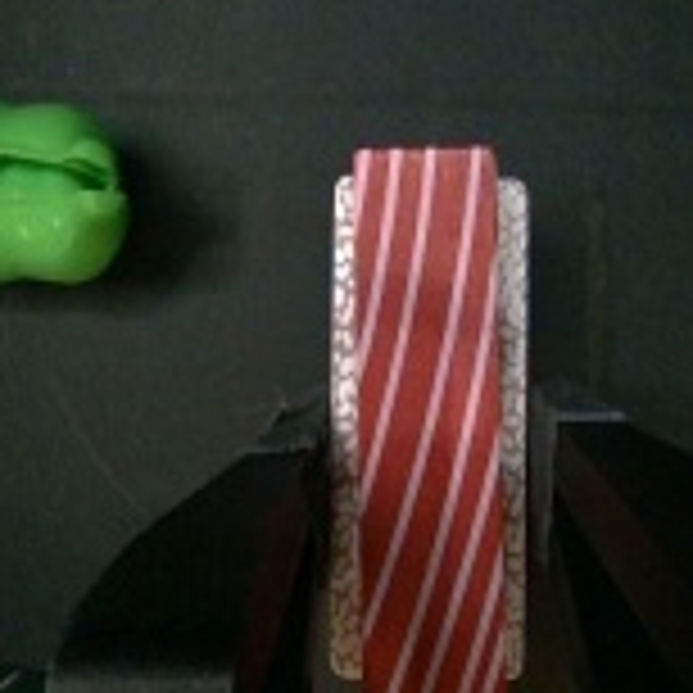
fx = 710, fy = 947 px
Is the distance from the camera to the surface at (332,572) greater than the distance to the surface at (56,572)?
no

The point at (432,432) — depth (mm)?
119 mm

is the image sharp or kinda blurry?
It's fairly soft and low-res, with dim lighting.

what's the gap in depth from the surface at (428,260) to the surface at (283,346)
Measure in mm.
55 mm

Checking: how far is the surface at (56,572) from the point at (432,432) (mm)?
119 mm

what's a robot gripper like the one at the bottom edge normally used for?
It's used for grasping and holding objects.

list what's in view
striped red item with speckled edges, shiny green object, black gripper fingers, dark surface

